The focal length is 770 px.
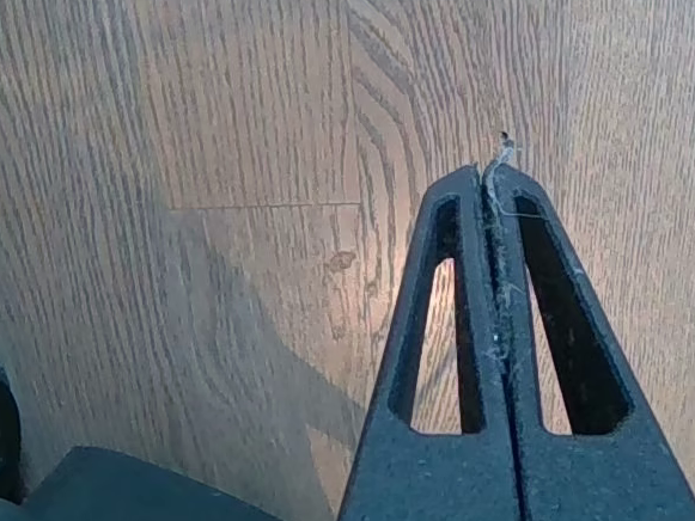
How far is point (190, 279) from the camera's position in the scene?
20.15 inches

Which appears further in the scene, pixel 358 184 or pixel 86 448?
pixel 86 448

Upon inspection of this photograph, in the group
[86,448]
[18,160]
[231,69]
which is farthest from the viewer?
[86,448]

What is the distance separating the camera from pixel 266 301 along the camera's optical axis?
0.513 meters

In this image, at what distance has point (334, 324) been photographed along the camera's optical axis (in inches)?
20.27

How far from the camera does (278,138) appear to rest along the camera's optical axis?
0.461m

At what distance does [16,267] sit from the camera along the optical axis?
1.710 feet

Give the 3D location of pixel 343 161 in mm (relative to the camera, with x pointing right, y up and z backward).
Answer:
(-2, 59, -462)

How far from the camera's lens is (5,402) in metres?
0.532

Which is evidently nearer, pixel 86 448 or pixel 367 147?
pixel 367 147

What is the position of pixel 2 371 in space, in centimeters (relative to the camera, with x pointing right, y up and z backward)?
(-23.6, -7.5, -55.7)

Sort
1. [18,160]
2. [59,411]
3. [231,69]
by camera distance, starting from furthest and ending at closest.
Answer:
[59,411] → [18,160] → [231,69]

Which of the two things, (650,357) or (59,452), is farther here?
(59,452)

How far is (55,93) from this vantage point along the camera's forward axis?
46.4 centimetres

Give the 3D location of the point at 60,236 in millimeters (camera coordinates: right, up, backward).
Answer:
(-181, 16, -507)

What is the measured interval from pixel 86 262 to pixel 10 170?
0.239 feet

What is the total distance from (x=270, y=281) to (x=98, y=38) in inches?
7.00

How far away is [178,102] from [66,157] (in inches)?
3.20

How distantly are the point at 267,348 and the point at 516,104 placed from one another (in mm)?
232

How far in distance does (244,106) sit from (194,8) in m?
0.061

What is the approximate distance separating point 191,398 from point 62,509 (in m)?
0.109

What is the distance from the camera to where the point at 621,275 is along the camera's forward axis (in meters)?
0.473

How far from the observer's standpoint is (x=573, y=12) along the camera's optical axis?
40.6 centimetres
